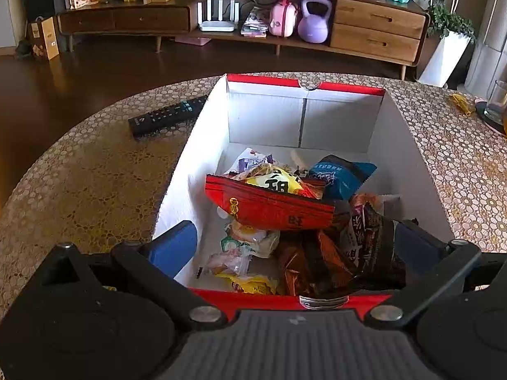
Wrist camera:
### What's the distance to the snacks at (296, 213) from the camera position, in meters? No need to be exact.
Somewhere near 0.23 meters.

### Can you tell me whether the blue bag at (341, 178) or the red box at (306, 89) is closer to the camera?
The blue bag.

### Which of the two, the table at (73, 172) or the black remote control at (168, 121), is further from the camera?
It's the black remote control.

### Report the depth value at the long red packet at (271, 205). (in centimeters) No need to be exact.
Around 24 centimeters.

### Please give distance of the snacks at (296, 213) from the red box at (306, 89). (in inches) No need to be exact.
I'd say 7 inches.

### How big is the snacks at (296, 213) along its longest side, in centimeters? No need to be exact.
Approximately 11 centimeters.

